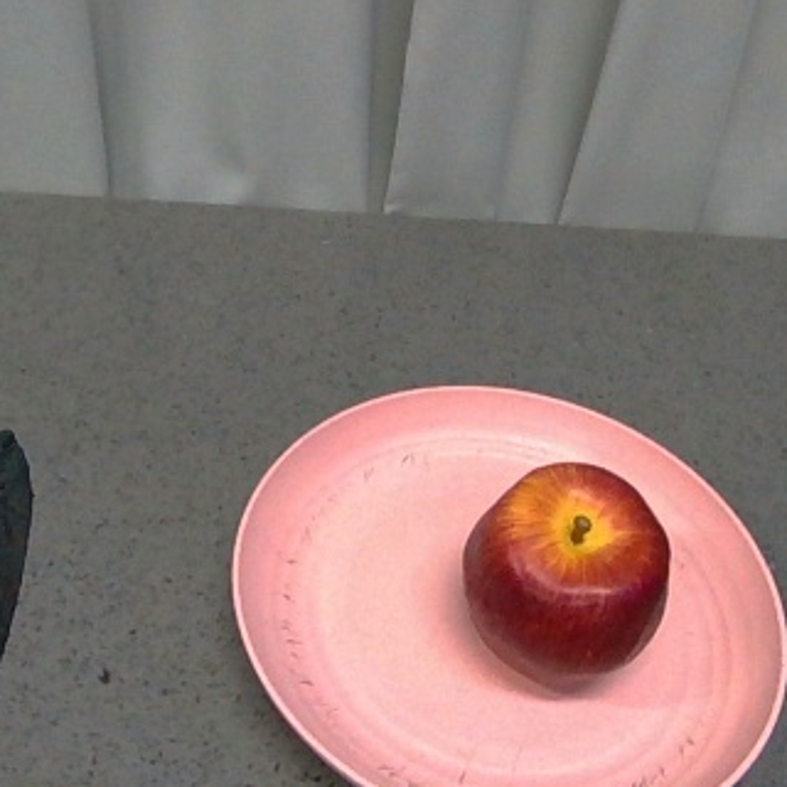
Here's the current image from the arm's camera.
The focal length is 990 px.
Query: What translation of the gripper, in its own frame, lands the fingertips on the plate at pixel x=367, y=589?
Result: Right: 0.4 centimetres, down: 25.9 centimetres and forward: 22.3 centimetres
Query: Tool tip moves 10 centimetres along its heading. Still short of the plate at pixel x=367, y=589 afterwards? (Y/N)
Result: Y
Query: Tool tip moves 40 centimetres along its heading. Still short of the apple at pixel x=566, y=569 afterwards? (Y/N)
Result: N
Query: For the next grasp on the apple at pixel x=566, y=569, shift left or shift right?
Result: Right
